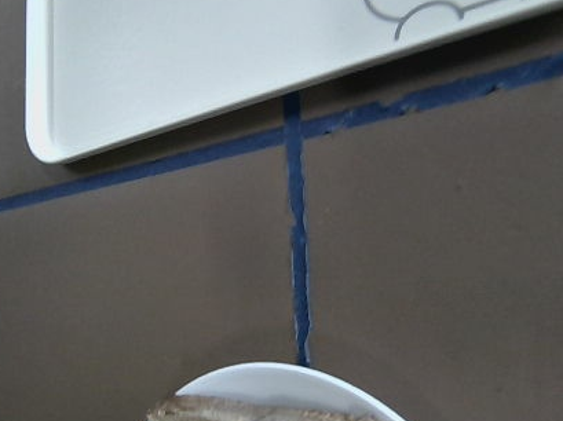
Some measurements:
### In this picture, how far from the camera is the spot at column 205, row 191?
35.6 cm

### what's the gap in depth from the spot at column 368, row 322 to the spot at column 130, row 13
11.8 cm

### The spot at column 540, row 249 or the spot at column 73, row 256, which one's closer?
The spot at column 540, row 249

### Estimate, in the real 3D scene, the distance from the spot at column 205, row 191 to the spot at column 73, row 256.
11.5 cm

